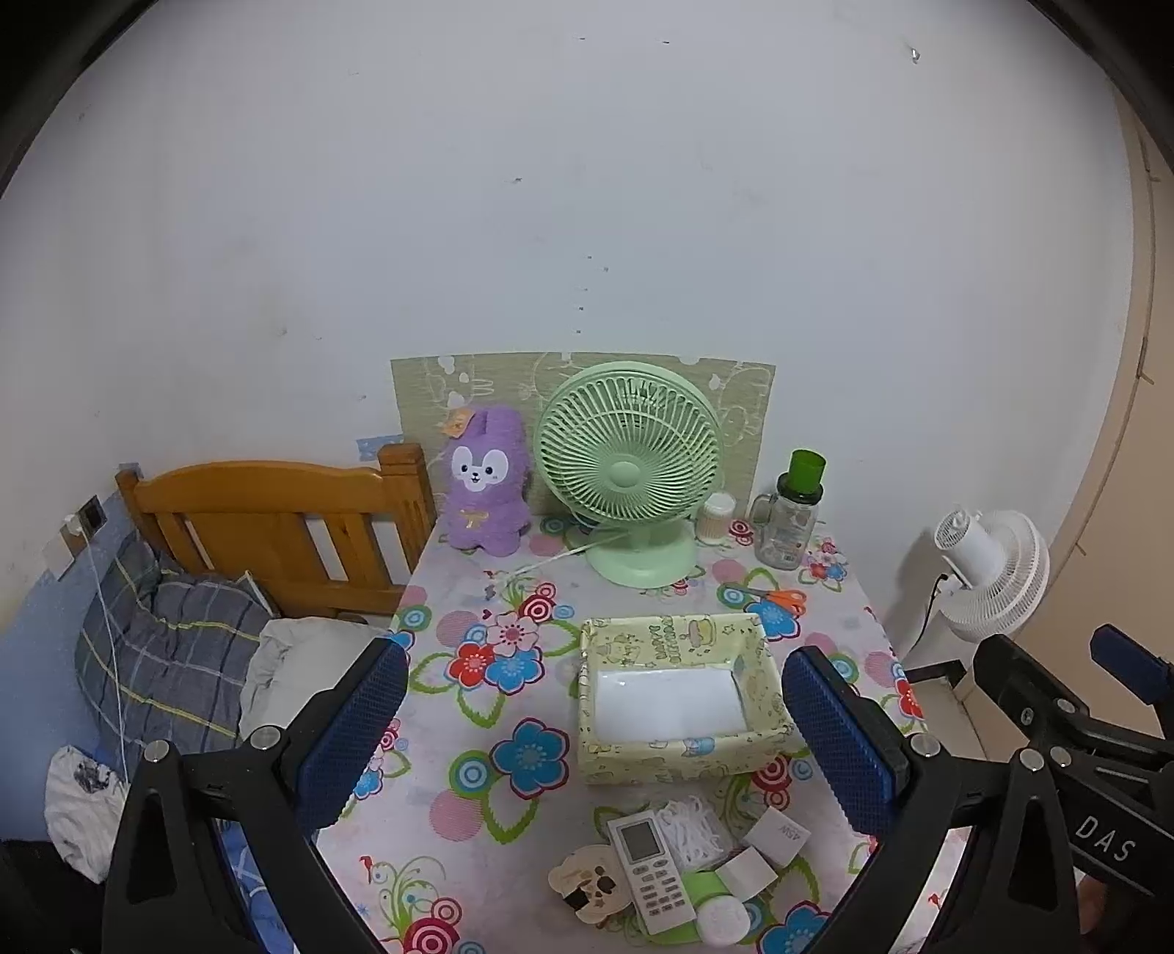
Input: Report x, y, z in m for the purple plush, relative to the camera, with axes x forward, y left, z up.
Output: (0.658, 0.157, 0.003)
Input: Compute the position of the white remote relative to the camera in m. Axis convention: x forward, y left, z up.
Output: (0.281, -0.056, -0.324)
